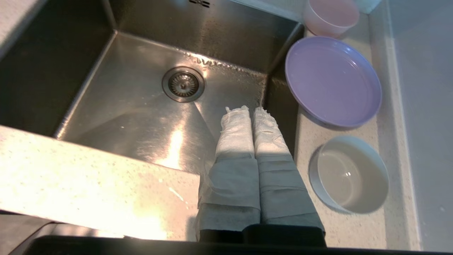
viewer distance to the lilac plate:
44.6 centimeters.
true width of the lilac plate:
19.8 centimeters.
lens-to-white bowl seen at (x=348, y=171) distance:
39.3 centimeters.
